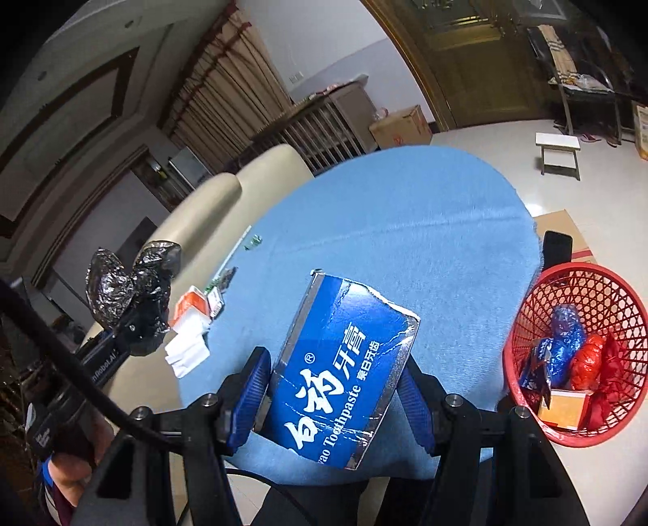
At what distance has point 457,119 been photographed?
180.4 cm

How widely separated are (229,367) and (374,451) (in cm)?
30.5

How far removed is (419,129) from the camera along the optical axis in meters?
1.79

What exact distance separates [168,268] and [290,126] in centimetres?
232.4

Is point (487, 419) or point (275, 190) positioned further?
point (275, 190)

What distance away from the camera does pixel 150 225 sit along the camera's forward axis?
10.792ft

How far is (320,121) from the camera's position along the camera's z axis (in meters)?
1.84

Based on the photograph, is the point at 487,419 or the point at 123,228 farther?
the point at 123,228

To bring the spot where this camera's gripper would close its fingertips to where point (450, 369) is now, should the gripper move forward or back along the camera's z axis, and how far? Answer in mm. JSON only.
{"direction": "forward", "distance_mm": 80}

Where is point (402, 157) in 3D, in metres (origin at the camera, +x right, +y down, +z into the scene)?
(0.196, -0.336, 0.573)

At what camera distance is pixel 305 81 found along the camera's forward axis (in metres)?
2.05

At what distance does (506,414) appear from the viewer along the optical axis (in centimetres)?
6.5

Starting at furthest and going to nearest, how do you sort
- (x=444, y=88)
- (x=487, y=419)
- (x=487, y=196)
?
(x=444, y=88), (x=487, y=196), (x=487, y=419)

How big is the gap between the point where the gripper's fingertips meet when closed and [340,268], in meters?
0.29

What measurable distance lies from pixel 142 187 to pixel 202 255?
3.98 meters

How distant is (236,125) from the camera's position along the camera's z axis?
9.248ft

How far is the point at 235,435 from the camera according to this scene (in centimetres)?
6.7

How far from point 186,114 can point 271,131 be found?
2232mm

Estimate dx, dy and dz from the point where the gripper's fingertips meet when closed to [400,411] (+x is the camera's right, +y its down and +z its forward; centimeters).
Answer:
(6.9, 8.6, 8.2)

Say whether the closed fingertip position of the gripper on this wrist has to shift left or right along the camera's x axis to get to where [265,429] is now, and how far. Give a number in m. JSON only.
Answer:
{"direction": "left", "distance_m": 0.030}

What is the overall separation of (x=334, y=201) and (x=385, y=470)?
1.878 ft

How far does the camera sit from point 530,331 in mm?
272

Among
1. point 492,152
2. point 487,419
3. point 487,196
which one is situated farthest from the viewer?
point 492,152

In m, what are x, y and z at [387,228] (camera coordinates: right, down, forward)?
(0.101, -0.096, 0.409)

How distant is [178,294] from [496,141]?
2294 mm

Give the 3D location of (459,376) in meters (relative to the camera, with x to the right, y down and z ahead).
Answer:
(0.124, 0.086, 0.200)

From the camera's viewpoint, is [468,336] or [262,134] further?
[262,134]
